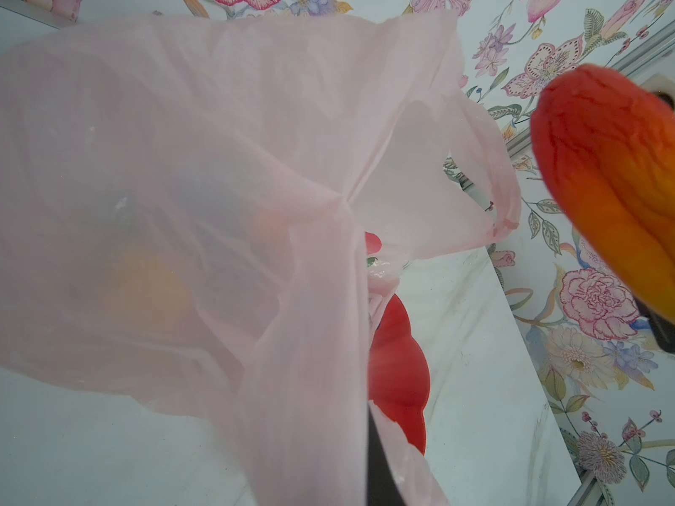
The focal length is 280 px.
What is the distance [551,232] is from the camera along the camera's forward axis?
0.70 m

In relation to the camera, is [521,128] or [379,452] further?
[521,128]

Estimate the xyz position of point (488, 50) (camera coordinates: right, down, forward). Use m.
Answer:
(0.298, -0.374, 0.535)

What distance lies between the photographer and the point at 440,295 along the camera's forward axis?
0.56 m

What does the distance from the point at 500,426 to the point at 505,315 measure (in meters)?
0.25

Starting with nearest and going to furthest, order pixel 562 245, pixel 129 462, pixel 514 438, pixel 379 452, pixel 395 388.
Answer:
1. pixel 379 452
2. pixel 129 462
3. pixel 395 388
4. pixel 514 438
5. pixel 562 245

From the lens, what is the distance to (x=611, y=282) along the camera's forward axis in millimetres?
604

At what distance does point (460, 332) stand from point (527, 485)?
25.7 centimetres

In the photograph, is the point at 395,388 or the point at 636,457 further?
the point at 636,457

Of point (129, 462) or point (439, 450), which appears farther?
point (439, 450)

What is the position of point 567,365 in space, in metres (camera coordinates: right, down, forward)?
(0.557, 0.255, 0.662)

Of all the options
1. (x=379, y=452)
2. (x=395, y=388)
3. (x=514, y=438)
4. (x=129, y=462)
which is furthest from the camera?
(x=514, y=438)

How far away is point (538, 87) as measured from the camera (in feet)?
2.06

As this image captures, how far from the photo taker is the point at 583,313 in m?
0.64

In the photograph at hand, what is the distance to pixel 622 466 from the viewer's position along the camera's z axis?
57.7 cm

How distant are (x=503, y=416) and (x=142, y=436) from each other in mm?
558

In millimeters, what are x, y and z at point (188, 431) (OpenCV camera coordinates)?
(-132, 148, 262)

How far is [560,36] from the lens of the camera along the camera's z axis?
52.9 cm

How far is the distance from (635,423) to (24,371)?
94.9 centimetres

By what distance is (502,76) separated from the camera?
1.936 ft

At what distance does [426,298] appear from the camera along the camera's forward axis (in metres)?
0.53

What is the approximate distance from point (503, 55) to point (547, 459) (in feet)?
2.47

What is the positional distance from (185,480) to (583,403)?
811mm
